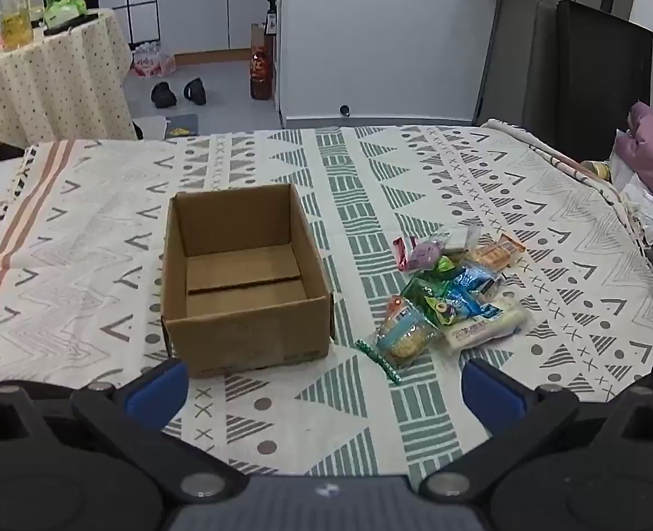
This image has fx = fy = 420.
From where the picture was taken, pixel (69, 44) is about 75 centimeters away.
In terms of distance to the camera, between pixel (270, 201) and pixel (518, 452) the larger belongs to pixel (270, 201).
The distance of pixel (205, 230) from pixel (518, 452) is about 50 centimeters.
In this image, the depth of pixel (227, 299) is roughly 49 centimeters.
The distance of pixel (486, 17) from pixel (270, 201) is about 165 centimeters.
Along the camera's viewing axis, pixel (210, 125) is 187 centimeters out.
